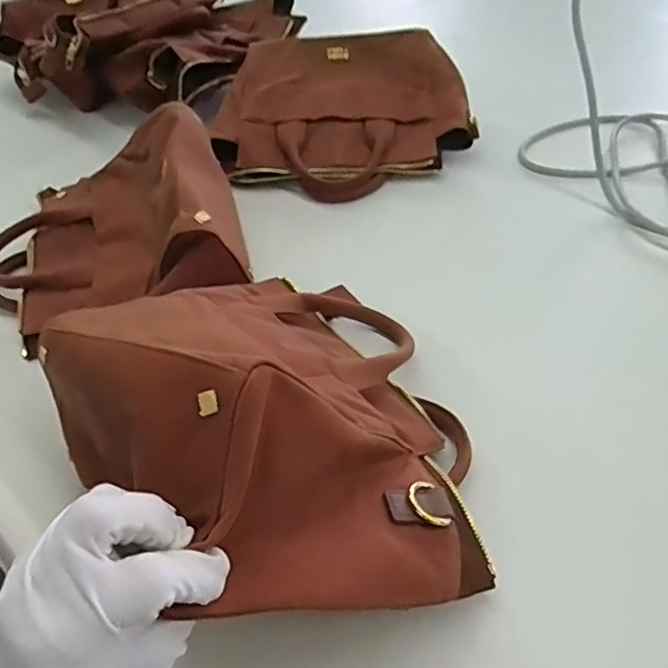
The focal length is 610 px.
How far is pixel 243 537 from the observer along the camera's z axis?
0.269 metres

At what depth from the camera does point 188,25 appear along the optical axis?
828 mm

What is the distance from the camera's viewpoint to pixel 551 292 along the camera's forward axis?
552 millimetres

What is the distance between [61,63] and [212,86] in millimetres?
192

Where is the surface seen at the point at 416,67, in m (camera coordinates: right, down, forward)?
(0.096, -0.309, 0.704)

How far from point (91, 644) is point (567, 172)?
594 millimetres

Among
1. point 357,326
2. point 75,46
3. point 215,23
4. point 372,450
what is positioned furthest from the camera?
point 215,23

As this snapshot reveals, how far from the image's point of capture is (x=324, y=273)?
1.814ft

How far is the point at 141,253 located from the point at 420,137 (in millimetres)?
326

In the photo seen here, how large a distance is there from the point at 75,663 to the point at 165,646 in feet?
0.143

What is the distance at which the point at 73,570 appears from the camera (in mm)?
217

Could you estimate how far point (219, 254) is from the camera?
1.634 ft

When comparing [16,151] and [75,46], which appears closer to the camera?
[75,46]

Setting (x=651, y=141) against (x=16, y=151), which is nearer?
(x=651, y=141)

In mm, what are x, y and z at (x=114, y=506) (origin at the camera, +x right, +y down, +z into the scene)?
(-83, 66, 230)

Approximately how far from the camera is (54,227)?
0.617 m

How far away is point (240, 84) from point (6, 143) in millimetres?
465

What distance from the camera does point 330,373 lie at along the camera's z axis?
15.21 inches

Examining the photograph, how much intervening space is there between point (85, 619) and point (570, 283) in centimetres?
47.7

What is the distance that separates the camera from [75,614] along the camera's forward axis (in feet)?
0.704

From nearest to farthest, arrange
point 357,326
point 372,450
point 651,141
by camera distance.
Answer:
point 372,450 → point 357,326 → point 651,141

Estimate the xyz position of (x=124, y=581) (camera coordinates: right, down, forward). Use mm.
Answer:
(-76, 90, 221)

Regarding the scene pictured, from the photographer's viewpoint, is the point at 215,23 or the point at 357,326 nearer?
the point at 357,326
